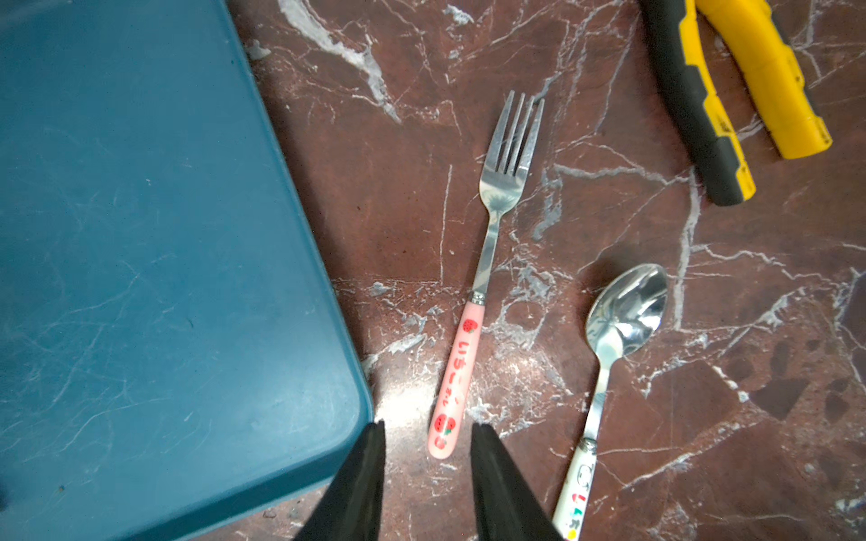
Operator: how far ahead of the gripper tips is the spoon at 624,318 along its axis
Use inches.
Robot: 2.6 in
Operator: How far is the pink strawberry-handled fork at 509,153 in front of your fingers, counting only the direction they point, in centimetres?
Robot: 10.9 cm
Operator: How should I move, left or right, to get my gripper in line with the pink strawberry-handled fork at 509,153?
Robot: right
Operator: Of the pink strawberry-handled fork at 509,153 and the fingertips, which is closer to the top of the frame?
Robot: the pink strawberry-handled fork at 509,153
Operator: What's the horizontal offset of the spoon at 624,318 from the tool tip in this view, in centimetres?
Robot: right: 9.9 cm
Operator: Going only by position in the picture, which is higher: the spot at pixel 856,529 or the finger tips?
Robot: the finger tips
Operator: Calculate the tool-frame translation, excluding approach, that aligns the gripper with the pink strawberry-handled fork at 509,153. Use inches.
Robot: right: 1.7 in / up: 2.6 in
